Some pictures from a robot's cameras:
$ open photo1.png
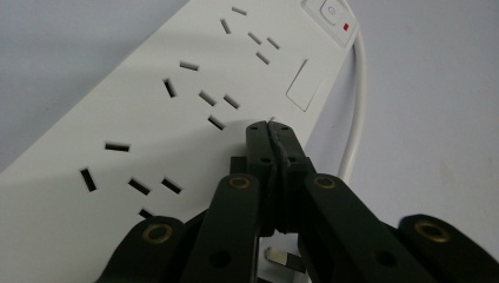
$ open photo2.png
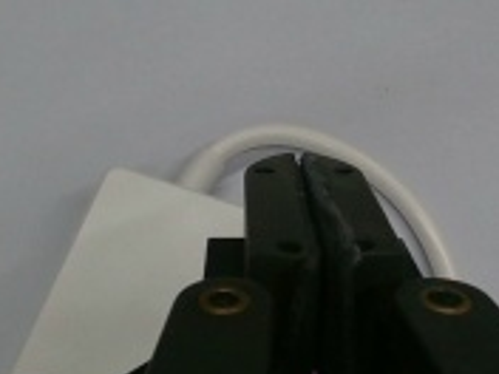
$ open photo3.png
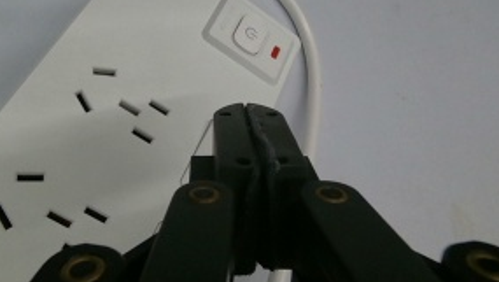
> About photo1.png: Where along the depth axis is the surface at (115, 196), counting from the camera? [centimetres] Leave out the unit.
8.6
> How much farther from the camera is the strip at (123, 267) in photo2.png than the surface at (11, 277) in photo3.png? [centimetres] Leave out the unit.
5.1
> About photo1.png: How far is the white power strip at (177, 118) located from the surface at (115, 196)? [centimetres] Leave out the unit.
3.6
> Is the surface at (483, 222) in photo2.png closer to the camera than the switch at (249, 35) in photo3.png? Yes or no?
No.
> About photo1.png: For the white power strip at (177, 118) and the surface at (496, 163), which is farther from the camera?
surface at (496, 163)
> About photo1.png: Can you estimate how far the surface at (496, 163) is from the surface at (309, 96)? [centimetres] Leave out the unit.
27.0
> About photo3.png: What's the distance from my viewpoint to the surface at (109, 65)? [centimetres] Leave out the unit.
13.5
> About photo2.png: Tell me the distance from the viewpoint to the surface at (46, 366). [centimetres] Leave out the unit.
14.3
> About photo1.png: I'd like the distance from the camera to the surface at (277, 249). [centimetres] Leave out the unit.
11.8
